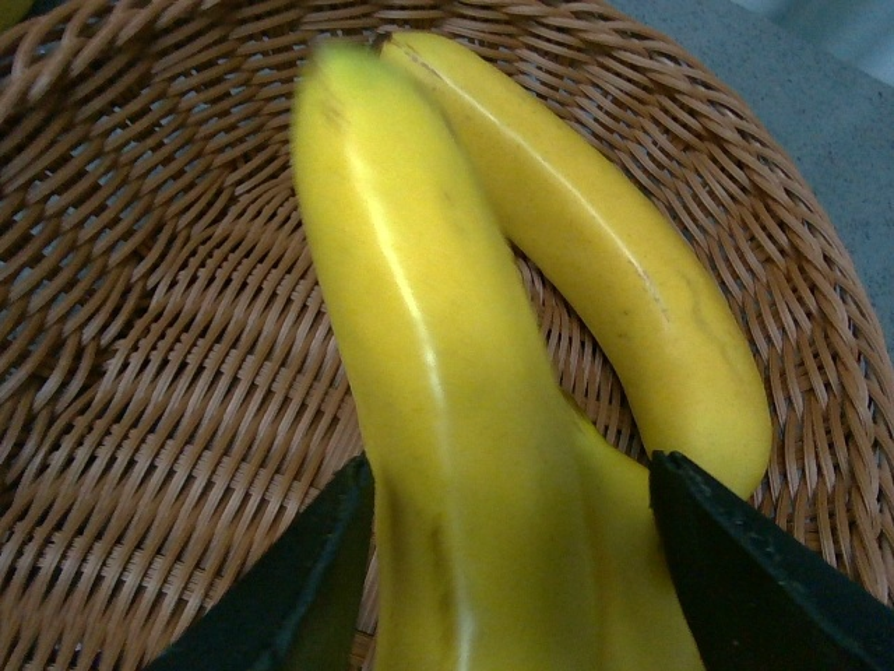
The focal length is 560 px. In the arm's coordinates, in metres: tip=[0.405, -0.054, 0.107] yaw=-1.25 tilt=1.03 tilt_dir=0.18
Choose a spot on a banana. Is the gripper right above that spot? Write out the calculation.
Banana: at (435, 406)
Where the gripper would land: (491, 467)
Error right in the image ≈ -0.011 m
Error up in the image ≈ 0.010 m
Image right, in the arm's axes = (cos(yaw), sin(yaw)) = (cos(-1.25), sin(-1.25)) = (0.315, -0.949)
Image up, in the arm's axes = (-sin(yaw), cos(yaw)) = (0.949, 0.315)
Move = error right × image right + error up × image up = -0.011 × (0.315, -0.949) + 0.010 × (0.949, 0.315) = (0.006, 0.014) m
Goal = tip + move = (0.405, -0.054) + (0.006, 0.014) = (0.411, -0.040) m
Distance to move = √(0.006² + 0.014²) = 0.015 m
Lined up (within 0.02 m)? 0.015 < 0.02, so yes
